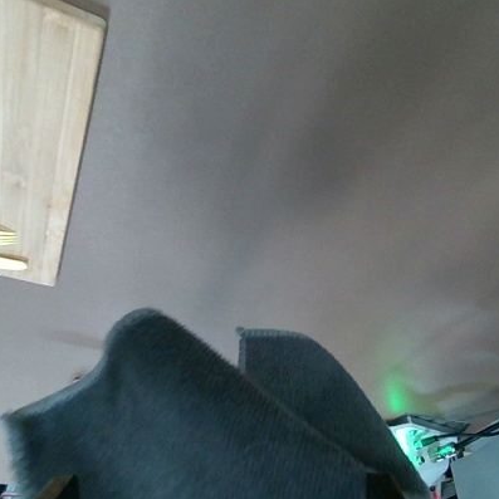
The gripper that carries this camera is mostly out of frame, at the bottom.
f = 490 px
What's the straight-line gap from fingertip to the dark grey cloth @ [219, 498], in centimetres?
1.8 cm
